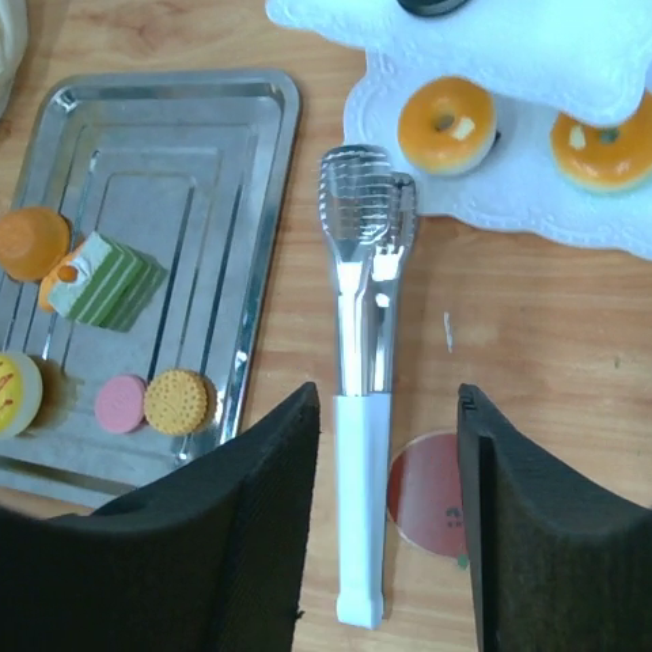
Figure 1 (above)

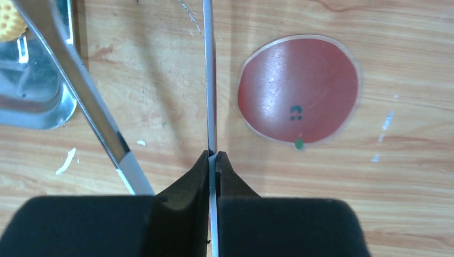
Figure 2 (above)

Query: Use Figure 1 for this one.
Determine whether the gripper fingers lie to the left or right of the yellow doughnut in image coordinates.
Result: left
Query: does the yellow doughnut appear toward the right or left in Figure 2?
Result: left
